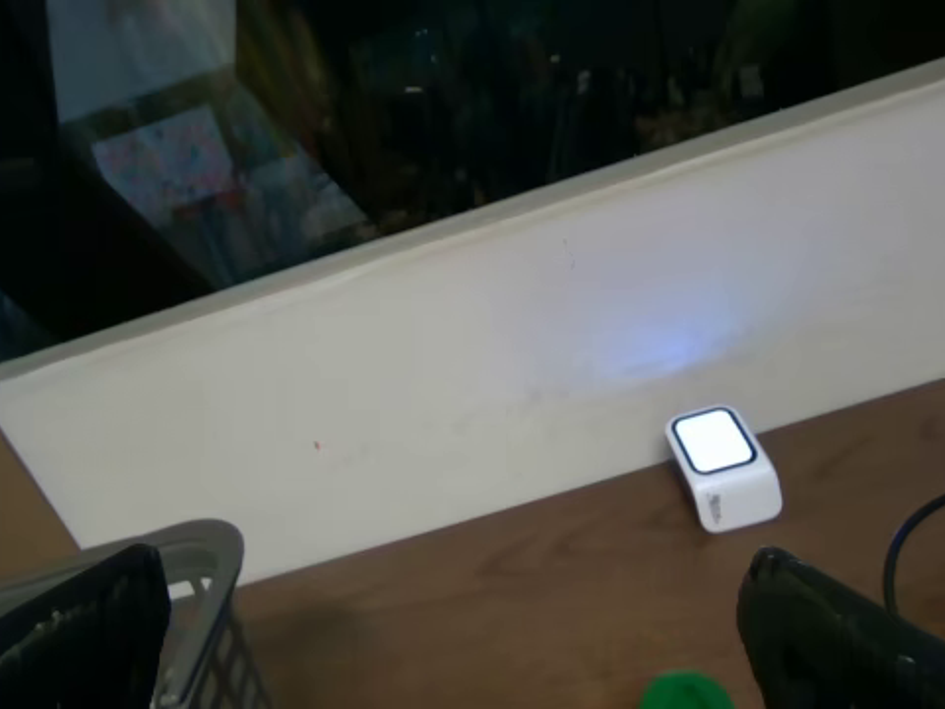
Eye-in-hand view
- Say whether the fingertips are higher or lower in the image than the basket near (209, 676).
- Higher
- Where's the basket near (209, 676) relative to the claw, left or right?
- Left
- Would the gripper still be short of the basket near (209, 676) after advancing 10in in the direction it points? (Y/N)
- N
